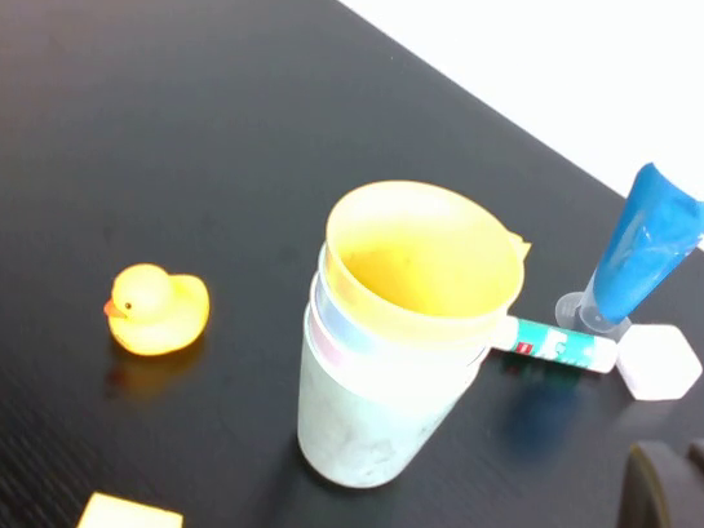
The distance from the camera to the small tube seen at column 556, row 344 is 44.0cm.
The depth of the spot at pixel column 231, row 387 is 38.2cm.
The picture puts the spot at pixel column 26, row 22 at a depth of 56.6cm.
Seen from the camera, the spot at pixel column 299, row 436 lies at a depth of 36.6cm.
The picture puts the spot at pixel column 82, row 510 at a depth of 32.6cm.
